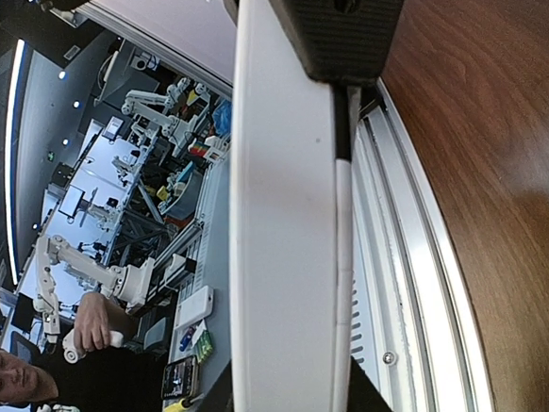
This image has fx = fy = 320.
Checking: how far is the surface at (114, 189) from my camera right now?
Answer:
The surface at (114, 189) sits about 3507 millimeters away.
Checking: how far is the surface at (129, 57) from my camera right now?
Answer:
The surface at (129, 57) sits about 767 millimeters away.
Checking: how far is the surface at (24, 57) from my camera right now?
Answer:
The surface at (24, 57) sits about 2475 millimeters away.
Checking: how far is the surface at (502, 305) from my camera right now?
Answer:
The surface at (502, 305) sits about 173 millimeters away.
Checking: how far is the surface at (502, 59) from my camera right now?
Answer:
The surface at (502, 59) sits about 241 millimeters away.
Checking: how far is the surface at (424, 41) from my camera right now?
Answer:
The surface at (424, 41) sits about 361 millimeters away.
